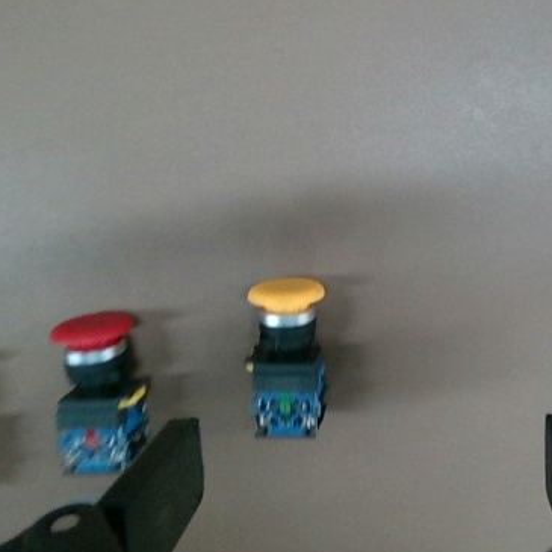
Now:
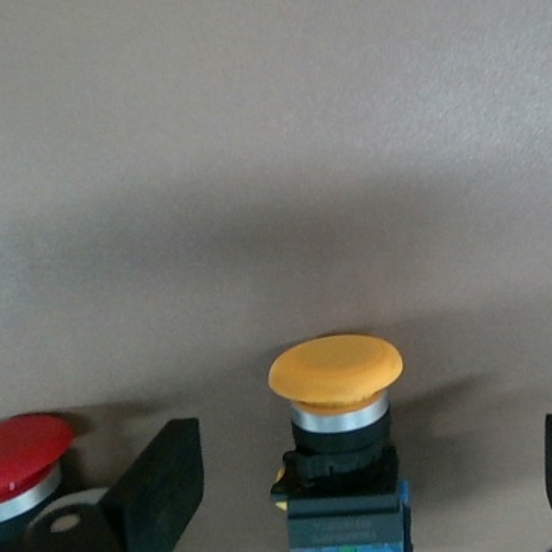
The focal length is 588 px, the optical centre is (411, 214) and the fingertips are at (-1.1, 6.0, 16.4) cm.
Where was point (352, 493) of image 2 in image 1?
[289, 362]
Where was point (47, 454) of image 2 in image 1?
[121, 330]
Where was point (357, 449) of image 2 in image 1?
[294, 338]
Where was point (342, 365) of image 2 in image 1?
[289, 290]
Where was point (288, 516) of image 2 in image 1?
[253, 374]
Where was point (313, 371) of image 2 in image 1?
[273, 292]
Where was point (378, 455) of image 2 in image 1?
[307, 343]
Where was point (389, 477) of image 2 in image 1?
[312, 355]
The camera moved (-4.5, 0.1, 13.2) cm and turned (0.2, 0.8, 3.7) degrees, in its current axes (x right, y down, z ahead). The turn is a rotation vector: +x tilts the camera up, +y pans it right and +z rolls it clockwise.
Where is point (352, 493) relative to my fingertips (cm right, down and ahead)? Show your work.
Match in image 1: (289, 362)
Lens distortion: small
Corrected for the turn = (289, 362) rotated by (-0.2, -0.8, -3.7) degrees = (290, 372)
Shift in y = 372 - 493 = -121 px
Pixels from centre = 372 - 214 = 158 px
Depth = (focal length * move down - pixels from centre * move ahead) / shift = (588 * 0.1 - 158 * 13.2) / (-121) = (58.8 - 2085.6) / (-121) = -2026.8 / (-121) = 16.8 cm
Right of the camera = (x - centre x) * depth / focal length = (352 - 411) * 16.8 / 588 = -1.7 cm
Down from the camera = (y - centre y) * depth / focal length = (493 - 214) * 16.8 / 588 = 8.0 cm
From the fingertips = (right, down, depth) - fingertips = (-1.7, 8.0, 16.8) - (-1.1, 6.0, 16.4) = (-0.6, 2.0, 0.4) cm
Between the fingers? no
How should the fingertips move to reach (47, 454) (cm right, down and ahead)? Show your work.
Match in image 1: (121, 330)
Lens distortion: small
Corrected for the turn = (121, 330) rotated by (-0.2, -0.8, -3.7) degrees = (119, 352)
Shift in y = 352 - 454 = -102 px
Pixels from centre = 352 - 214 = 138 px
Depth = (focal length * move down - pixels from centre * move ahead) / shift = (588 * 0.1 - 138 * 13.2) / (-102) = (58.8 - 1821.6) / (-102) = -1762.8 / (-102) = 17.3 cm
Right of the camera ~ -10.9 cm
Down from the camera ~ 7.2 cm
From the fingertips = (right, down, depth) - fingertips = (-10.9, 7.2, 17.3) - (-1.1, 6.0, 16.4) = (-9.8, 1.2, 0.9) cm
Between the fingers? no
